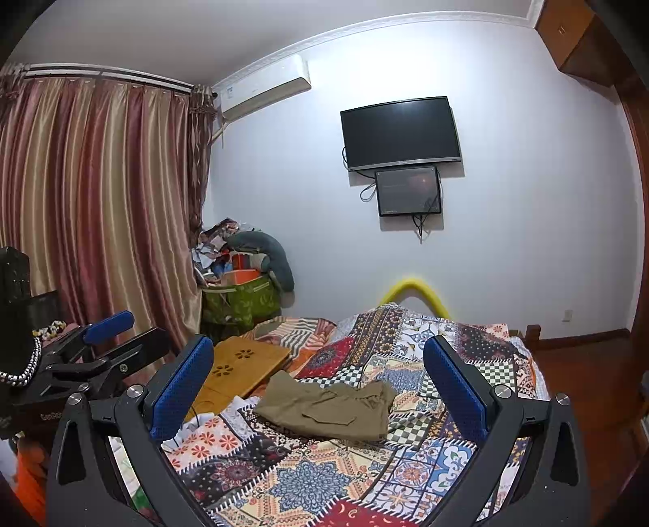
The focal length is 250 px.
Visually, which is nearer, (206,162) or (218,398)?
(218,398)

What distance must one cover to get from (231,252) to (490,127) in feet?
6.644

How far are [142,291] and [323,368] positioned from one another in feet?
4.475

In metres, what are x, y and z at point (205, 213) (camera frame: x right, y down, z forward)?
(-1.020, -0.525, 2.117)

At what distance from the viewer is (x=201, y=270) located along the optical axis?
5.886 feet

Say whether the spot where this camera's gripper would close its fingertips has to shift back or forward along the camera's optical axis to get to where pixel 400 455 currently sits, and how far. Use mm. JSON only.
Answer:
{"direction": "forward", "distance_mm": 216}

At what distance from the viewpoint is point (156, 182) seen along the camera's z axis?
5.114 ft

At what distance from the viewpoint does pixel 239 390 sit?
710mm

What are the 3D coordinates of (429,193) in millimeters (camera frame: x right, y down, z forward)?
(663, -449, 1314)

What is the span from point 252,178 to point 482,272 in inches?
72.71

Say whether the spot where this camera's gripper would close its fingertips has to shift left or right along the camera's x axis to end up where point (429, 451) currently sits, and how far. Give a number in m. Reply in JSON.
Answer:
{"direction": "right", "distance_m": 0.207}

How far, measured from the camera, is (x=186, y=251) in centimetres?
177.2

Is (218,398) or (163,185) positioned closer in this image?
(218,398)

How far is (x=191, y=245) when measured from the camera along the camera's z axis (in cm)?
189.9

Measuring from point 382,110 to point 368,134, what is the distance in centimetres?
19.1

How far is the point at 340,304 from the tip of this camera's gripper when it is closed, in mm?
1701

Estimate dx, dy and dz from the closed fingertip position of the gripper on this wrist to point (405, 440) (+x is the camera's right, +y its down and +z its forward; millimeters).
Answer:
(170, 294, 253)

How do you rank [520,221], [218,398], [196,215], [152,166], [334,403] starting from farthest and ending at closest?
[196,215]
[152,166]
[520,221]
[218,398]
[334,403]

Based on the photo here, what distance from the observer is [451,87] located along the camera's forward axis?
3.669ft

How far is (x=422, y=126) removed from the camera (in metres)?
1.236

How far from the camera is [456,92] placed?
3.656 feet

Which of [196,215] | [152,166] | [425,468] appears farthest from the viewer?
[196,215]

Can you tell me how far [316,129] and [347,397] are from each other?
5.565 feet

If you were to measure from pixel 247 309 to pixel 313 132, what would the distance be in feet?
4.369

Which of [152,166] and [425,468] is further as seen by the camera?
[152,166]

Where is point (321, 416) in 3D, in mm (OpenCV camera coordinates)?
(10, 304, 458)

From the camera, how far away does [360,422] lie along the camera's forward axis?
16.68 inches
